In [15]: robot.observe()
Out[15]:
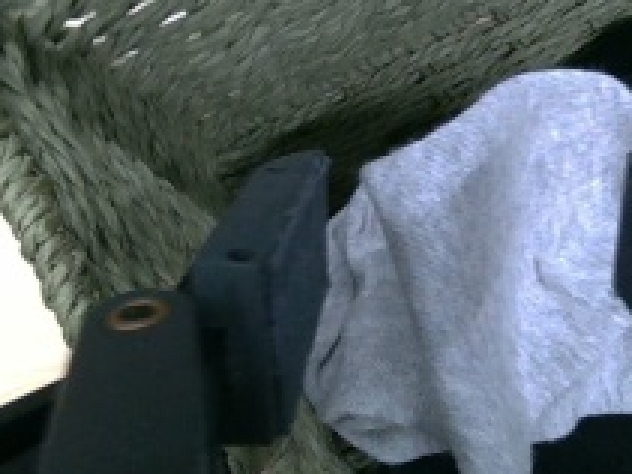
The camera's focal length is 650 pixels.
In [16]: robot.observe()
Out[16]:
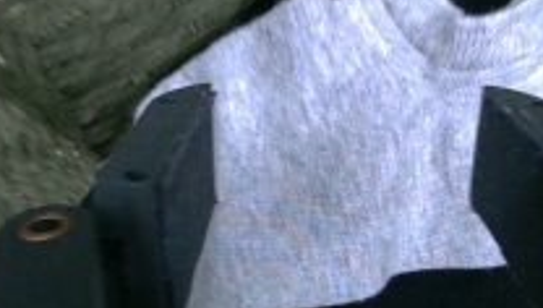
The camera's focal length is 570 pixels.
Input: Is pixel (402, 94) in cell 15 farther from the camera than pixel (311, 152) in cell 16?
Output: yes
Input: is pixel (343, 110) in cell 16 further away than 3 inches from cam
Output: yes
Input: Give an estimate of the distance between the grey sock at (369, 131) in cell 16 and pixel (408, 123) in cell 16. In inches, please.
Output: 0.4 inches
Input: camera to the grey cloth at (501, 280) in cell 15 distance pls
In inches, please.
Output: 5.6 inches
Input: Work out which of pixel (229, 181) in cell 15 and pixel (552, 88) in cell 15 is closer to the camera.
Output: pixel (552, 88) in cell 15
